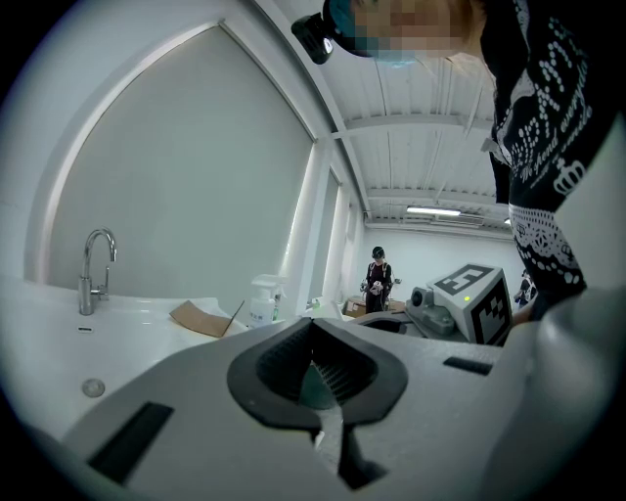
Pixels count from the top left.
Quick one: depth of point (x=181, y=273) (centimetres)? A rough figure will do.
60 cm

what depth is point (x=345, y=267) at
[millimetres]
2966 mm

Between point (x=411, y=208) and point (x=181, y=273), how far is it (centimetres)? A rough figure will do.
355 cm

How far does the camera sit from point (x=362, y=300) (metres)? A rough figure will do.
2.79 m

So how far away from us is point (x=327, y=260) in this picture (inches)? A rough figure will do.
90 in

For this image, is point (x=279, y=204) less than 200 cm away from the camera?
yep

